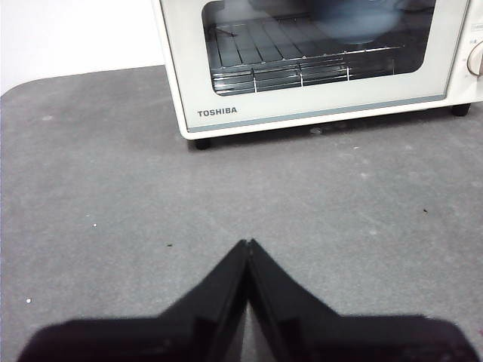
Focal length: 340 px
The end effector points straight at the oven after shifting 0.2 in to the right and 2.3 in up.
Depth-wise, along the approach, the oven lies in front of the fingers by 10.1 in.
